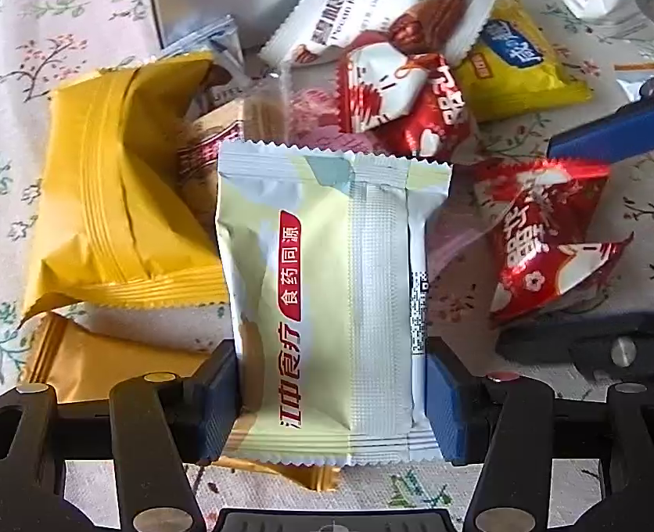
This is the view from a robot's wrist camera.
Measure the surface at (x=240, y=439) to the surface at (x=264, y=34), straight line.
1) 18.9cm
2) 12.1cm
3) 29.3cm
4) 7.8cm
1) 18.9cm
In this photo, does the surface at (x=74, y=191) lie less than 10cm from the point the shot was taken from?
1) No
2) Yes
1) No
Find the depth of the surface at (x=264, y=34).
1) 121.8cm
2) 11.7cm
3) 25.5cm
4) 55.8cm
3) 25.5cm
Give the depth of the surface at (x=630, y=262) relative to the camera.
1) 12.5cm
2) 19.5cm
2) 19.5cm
